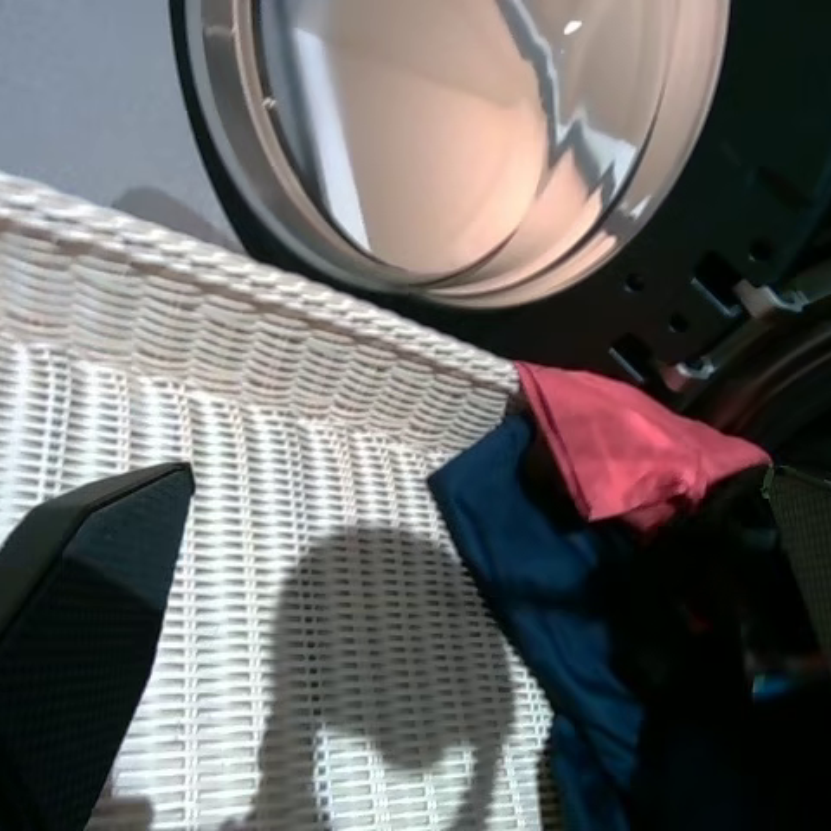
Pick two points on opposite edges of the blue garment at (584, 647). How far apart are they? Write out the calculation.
Physical span ≈ 18.3 cm
Endpoints: (497, 429), (634, 773)
Apparent span = √((634 - 497)² + (773 - 429)²) = 370 px
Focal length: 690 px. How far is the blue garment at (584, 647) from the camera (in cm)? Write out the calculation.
Depth = focal length × physical span / apparent span = 690 × 18.3 / 370 = 34.1 cm
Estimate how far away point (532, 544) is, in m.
0.360
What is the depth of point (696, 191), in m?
0.338
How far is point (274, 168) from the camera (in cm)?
42.5
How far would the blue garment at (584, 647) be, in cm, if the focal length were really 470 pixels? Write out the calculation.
Depth = focal length × physical span / apparent span = 470 × 18.3 / 370 = 23.2 cm
